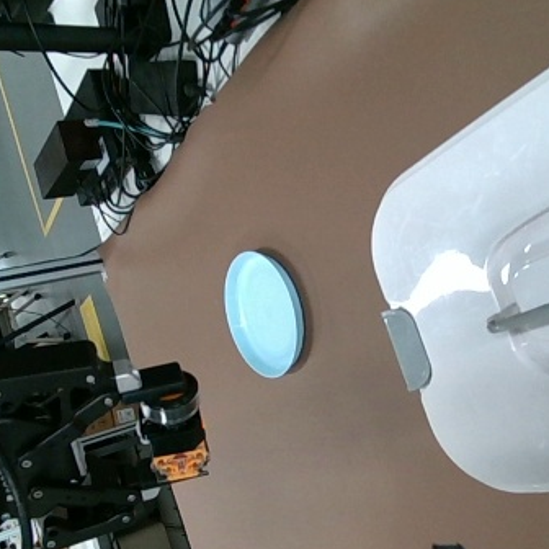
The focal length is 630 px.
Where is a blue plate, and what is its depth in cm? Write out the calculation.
Location: (262, 301)
Endpoints: (249, 252), (280, 376)
Apparent size = sqrt((280 - 249)^2 + (376 - 252)^2) = 128 px
True size: about 18.5 cm
Depth = focal length * true size / apparent size = 630 * 18.5 / 128 = 91.1 cm
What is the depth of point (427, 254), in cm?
44.8
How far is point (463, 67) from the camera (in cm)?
56.8
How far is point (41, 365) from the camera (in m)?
0.36
